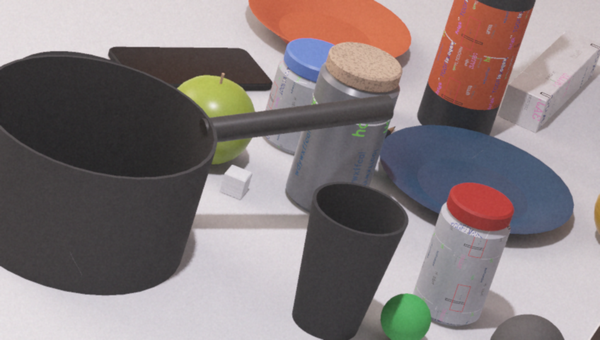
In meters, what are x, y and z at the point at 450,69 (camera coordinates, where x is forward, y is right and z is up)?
(2.362, 0.147, 0.099)

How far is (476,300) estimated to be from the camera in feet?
6.80

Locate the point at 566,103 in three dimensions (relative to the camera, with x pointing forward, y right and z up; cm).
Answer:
(253.5, 28.0, 7.0)

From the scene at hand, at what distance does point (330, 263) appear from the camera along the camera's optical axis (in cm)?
197.1

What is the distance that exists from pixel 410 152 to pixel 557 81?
0.24m

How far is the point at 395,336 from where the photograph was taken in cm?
202.1

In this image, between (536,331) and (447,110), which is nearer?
(536,331)

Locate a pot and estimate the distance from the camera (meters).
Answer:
(120, 137), 2.118 meters

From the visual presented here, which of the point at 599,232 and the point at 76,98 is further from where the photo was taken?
the point at 599,232

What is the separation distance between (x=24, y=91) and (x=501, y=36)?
0.51 m

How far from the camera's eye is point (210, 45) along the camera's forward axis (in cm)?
243.4

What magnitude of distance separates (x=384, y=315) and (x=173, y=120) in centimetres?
25.2

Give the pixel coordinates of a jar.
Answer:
(344,142)

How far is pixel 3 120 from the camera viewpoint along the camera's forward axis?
2069mm

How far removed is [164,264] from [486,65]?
485 millimetres

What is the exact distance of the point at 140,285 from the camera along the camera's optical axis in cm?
199.7

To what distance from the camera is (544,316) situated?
214.1 centimetres

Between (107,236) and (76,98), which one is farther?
(76,98)

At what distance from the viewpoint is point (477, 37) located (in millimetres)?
2336
